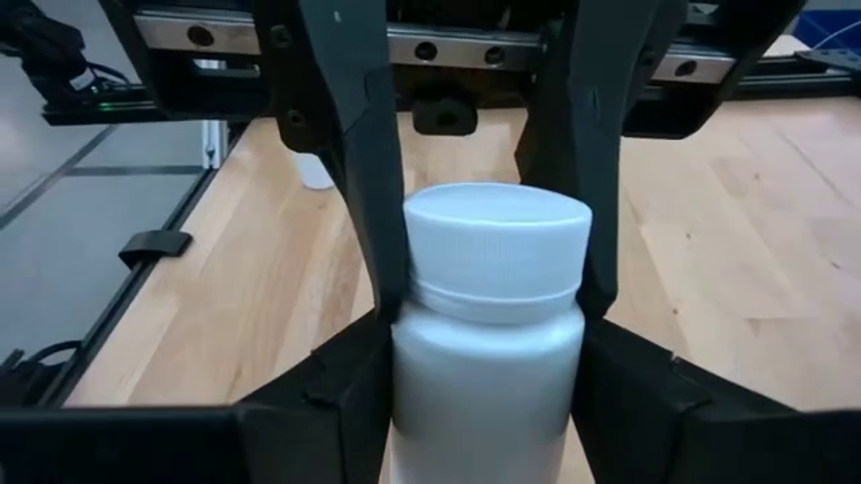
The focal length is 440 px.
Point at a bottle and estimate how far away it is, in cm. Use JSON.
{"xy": [489, 327], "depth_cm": 7.3}
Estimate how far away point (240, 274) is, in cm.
35.5
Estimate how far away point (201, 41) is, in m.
0.11
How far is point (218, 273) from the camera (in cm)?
35.8
